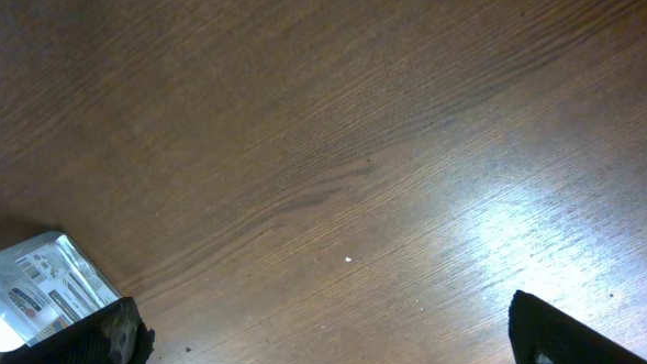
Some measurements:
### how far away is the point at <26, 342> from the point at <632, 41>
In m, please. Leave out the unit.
0.500

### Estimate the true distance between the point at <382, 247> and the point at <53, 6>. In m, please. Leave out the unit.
0.333

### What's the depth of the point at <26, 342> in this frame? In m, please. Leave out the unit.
0.236

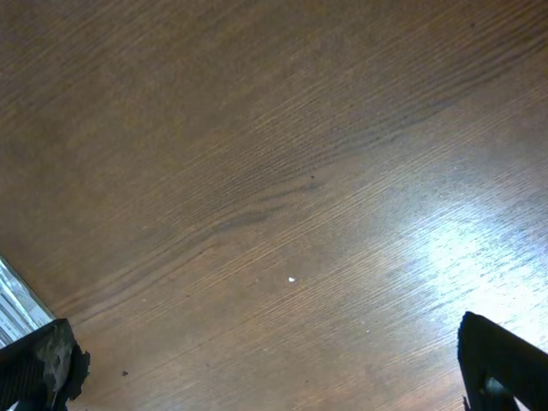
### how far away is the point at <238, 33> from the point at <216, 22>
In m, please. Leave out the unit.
0.018

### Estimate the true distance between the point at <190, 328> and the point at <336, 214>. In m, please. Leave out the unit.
0.165

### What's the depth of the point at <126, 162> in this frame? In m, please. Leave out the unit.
0.293

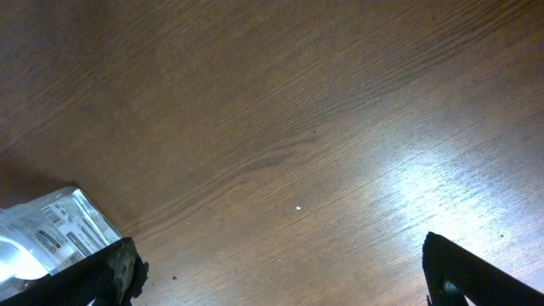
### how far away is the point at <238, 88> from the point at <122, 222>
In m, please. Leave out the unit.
0.212

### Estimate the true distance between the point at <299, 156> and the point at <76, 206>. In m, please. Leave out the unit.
0.257

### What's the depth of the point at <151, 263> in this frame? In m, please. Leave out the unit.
0.342

